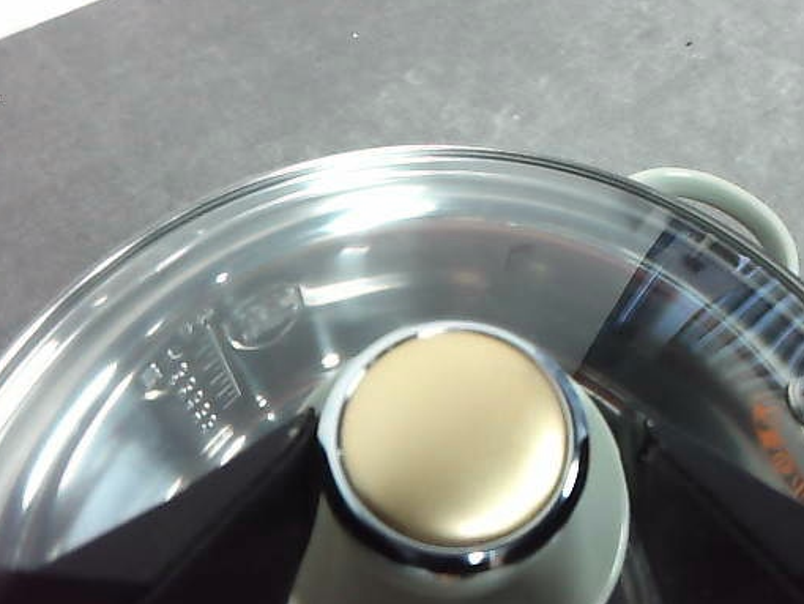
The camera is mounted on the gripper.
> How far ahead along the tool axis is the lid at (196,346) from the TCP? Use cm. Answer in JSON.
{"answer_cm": 7.6}
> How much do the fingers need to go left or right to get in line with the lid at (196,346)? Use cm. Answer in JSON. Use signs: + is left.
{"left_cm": 8.1}
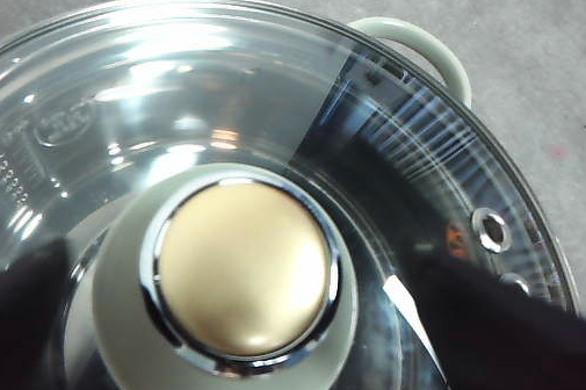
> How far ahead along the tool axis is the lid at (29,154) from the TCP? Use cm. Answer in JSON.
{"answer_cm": 7.5}
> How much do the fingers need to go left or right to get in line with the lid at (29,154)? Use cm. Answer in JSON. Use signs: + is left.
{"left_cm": 7.9}
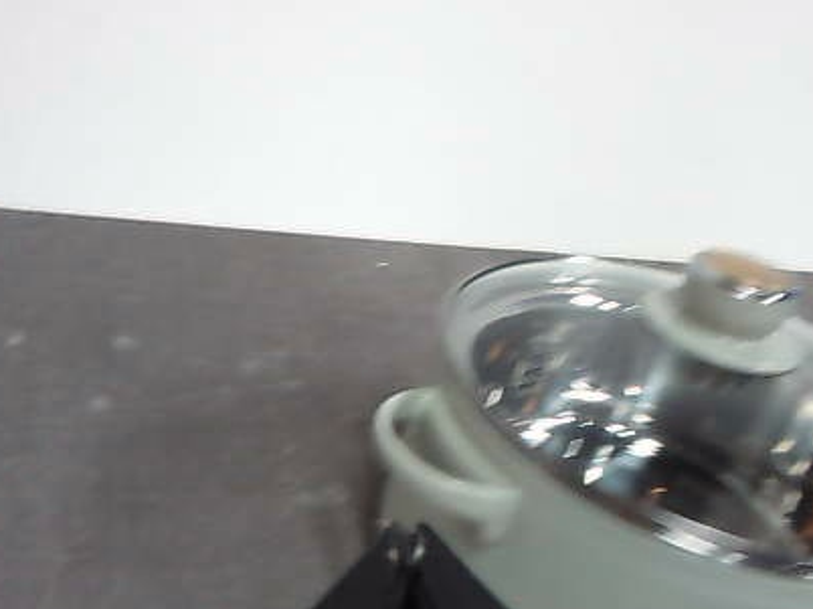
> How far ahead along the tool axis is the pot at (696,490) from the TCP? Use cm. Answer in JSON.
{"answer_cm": 33.5}
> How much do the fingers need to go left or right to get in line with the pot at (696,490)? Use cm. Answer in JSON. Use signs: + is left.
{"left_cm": -15.9}
